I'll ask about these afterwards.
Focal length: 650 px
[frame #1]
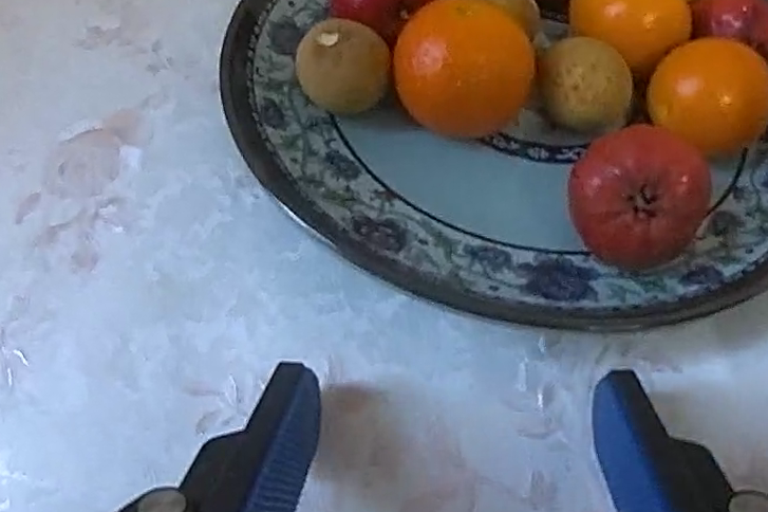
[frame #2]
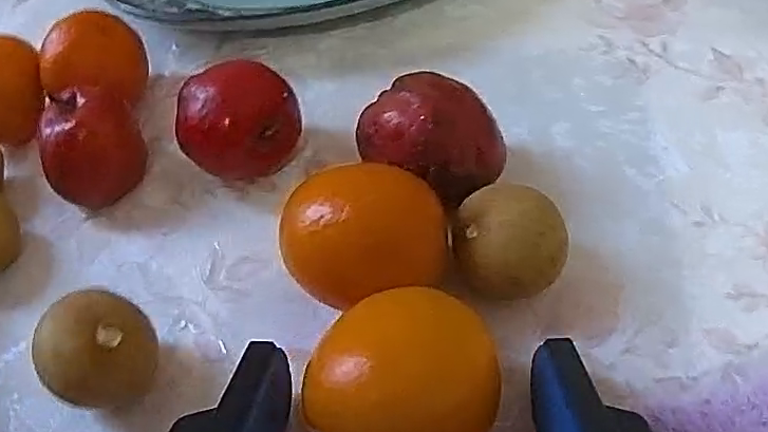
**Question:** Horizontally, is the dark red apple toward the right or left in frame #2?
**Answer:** left

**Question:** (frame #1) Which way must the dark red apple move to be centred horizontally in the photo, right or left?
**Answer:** left

